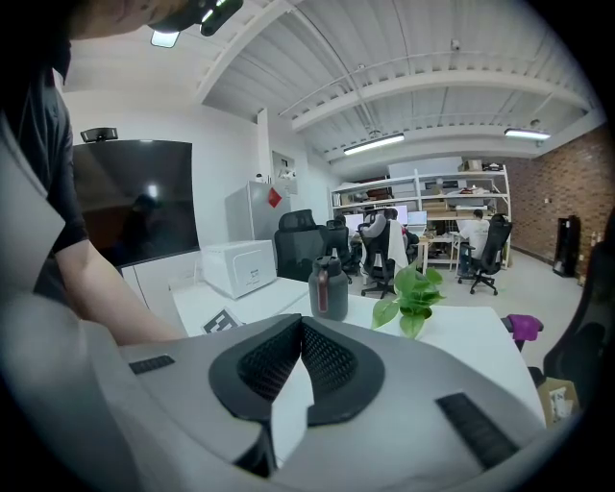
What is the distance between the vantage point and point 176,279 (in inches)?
39.59

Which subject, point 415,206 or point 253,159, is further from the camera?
point 415,206

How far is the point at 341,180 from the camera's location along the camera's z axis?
4076 mm

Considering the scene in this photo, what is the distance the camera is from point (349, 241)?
2482 mm

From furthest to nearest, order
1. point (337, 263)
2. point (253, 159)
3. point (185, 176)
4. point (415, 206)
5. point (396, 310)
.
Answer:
point (415, 206), point (253, 159), point (185, 176), point (337, 263), point (396, 310)

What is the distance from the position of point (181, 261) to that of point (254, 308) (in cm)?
108.9

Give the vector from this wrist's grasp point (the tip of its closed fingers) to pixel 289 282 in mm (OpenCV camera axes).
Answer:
(-74, 174, 718)

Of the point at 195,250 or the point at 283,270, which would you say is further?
the point at 283,270

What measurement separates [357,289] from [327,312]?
6.292 feet

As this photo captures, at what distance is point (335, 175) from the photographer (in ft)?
12.330

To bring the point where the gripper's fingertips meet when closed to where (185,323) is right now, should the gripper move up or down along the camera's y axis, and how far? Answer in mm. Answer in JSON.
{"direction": "down", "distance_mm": 269}

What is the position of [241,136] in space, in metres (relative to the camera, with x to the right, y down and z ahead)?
(-0.828, -1.434, 1.592)

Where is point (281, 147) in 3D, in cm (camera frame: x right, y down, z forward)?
(-32.9, -140.9, 187.5)

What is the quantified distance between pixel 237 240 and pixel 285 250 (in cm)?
55.0

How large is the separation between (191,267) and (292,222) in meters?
1.071

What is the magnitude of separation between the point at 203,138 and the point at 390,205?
3.225 metres

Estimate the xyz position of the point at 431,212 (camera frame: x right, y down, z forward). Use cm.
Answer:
(240.3, -58.5, 216.5)

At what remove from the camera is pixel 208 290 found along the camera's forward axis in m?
0.769

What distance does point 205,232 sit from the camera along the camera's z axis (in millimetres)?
1337

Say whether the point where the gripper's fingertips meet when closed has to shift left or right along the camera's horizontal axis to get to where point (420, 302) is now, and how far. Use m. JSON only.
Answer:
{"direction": "right", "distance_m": 0.290}

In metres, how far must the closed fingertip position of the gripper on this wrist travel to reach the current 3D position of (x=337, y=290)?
0.358

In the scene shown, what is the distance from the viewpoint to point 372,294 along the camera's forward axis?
1.893 metres

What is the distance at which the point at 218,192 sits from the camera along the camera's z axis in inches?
56.33

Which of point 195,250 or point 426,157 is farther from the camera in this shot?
point 426,157

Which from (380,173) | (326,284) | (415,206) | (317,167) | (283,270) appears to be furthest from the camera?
(380,173)

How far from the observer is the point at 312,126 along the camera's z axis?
2210 millimetres

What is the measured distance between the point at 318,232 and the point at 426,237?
181.9 cm
